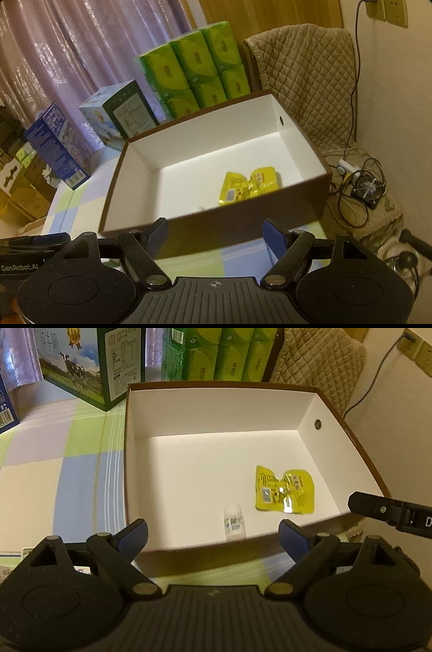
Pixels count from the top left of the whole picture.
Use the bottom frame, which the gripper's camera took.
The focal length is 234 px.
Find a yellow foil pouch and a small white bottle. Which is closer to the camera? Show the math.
Yellow foil pouch: at (283, 489), depth ~ 36.1 cm
Small white bottle: at (234, 524), depth ~ 30.7 cm
Compare the depths: 30.7 < 36.1
Answer: small white bottle
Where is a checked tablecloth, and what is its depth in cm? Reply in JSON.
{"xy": [63, 471], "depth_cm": 32.6}
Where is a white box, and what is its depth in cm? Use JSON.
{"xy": [219, 400], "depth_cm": 36.6}
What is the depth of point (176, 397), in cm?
34.1
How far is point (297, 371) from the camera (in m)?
0.61
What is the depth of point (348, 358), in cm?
62.2
